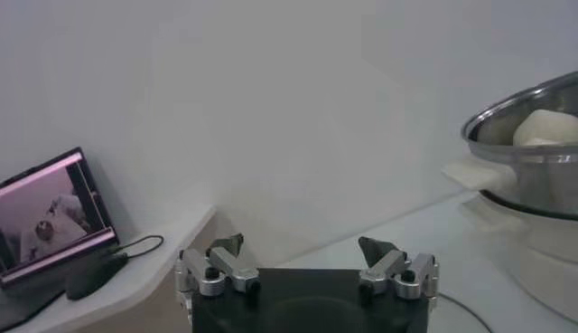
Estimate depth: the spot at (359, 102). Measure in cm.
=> ~64.1 cm
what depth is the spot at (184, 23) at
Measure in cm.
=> ~62.5 cm
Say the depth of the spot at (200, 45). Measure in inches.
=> ~24.9 in
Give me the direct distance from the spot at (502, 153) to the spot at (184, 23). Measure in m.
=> ~0.619 m
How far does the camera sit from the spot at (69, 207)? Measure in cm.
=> ~70.2 cm
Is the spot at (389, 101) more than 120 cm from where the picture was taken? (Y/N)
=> N
